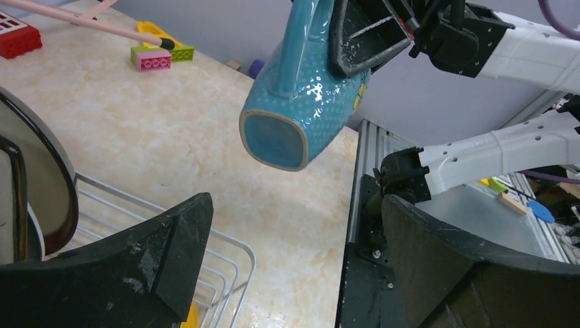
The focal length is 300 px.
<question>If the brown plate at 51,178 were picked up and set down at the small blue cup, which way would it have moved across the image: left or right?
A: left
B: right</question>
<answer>B</answer>
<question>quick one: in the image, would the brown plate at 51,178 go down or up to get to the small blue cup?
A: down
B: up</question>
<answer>B</answer>
